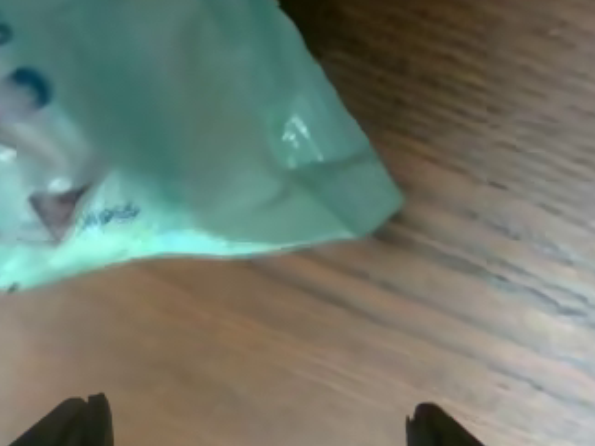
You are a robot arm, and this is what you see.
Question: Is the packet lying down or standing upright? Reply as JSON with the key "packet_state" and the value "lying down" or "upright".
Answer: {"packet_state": "lying down"}

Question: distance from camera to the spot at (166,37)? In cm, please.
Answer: Somewhere near 6.5 centimetres.

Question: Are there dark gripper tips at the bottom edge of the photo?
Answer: Yes, two of them

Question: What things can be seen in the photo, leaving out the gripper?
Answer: A teal plastic packet and a wooden surface

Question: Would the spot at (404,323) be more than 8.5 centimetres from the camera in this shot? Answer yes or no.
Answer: yes

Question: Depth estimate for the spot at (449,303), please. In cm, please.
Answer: 11.3 centimetres from the camera.

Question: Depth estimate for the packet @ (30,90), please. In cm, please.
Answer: The camera is 6.0 centimetres from the packet @ (30,90).

